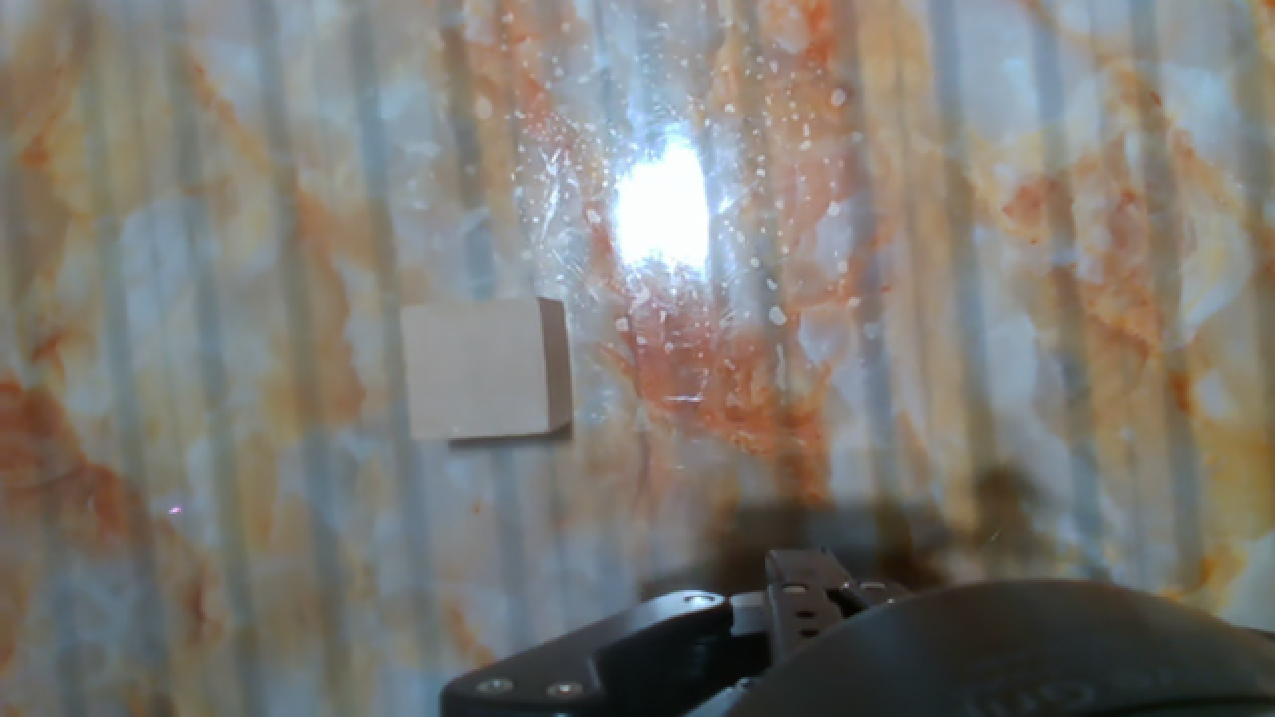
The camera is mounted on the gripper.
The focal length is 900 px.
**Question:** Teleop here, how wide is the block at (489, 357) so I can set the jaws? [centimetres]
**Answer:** 7.3 centimetres

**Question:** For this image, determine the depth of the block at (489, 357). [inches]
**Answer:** 14.6 inches

